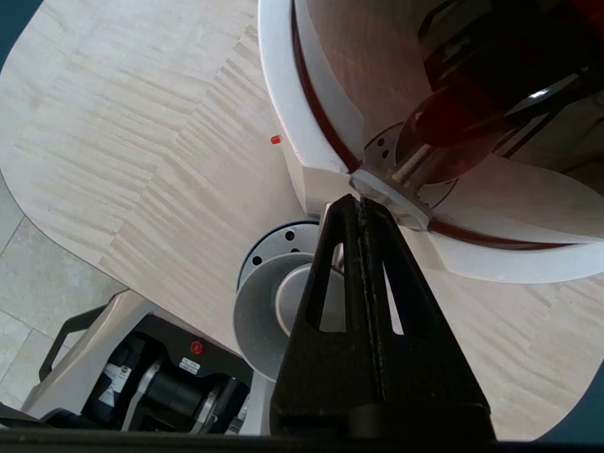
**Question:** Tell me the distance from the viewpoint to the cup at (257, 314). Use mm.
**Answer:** 233

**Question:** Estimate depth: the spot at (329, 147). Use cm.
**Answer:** 15.4

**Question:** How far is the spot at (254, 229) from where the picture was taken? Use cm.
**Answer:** 39.6

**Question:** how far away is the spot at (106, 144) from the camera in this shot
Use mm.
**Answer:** 406

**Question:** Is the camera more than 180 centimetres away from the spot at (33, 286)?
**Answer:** Nope

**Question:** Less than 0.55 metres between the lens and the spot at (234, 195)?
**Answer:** Yep

